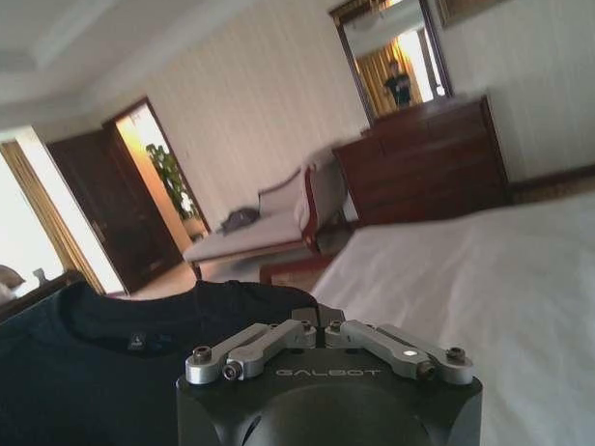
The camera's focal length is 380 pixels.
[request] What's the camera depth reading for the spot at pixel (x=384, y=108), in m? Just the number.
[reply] 3.13
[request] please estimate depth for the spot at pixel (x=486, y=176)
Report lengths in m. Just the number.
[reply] 2.59
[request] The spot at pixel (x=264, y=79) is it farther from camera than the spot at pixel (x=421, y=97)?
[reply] yes
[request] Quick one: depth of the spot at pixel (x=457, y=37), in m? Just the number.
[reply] 2.73
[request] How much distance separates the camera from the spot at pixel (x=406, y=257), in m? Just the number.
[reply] 1.23
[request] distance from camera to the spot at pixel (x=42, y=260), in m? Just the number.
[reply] 4.58
